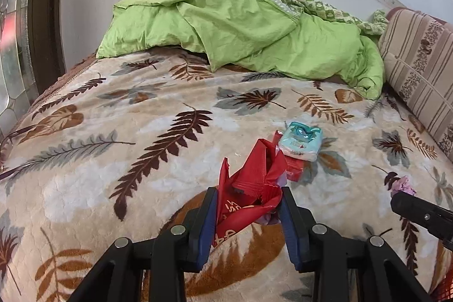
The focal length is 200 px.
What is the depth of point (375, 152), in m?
0.341
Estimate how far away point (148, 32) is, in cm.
45.9
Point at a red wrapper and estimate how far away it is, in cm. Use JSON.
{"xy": [248, 194], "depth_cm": 11.4}
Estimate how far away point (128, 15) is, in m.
0.469
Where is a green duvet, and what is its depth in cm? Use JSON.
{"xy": [255, 21], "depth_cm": 51.5}
